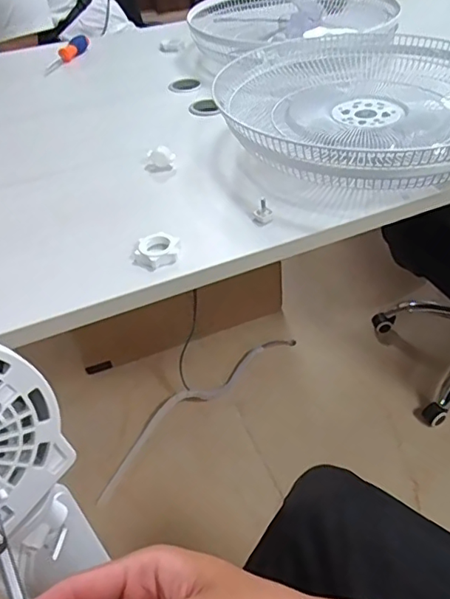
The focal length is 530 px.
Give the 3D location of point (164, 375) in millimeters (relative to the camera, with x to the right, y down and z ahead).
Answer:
(-173, 219, 1543)

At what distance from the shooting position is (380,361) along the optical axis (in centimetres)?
153.0

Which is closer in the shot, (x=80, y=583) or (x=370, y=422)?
(x=80, y=583)

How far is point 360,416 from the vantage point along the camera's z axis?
4.576ft

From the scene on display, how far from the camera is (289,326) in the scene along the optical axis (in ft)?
5.351

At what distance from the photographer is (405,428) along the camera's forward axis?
4.382 feet

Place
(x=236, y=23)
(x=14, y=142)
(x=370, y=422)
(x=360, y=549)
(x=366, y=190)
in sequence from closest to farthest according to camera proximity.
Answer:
1. (x=360, y=549)
2. (x=366, y=190)
3. (x=14, y=142)
4. (x=236, y=23)
5. (x=370, y=422)

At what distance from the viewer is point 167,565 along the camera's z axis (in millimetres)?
254

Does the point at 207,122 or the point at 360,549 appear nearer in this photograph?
the point at 360,549

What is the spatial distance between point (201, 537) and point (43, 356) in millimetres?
696

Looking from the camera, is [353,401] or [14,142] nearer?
[14,142]

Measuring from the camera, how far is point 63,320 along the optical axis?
0.599 metres

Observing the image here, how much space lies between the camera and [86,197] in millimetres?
794

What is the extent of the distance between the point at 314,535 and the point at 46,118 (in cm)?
83.6

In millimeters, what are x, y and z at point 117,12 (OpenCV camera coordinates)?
(-357, -958, 1794)

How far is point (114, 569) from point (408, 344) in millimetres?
1423

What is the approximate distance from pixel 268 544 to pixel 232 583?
0.437 meters

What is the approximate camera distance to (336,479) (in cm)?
62.6

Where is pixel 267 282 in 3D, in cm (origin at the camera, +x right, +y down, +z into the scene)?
(13.5, -5.3, 167.0)

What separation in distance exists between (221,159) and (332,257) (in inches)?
38.22

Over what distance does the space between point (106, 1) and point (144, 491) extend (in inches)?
59.76

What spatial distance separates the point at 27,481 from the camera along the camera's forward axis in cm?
30.8

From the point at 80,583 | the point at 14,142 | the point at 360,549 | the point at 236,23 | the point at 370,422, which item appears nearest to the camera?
the point at 80,583
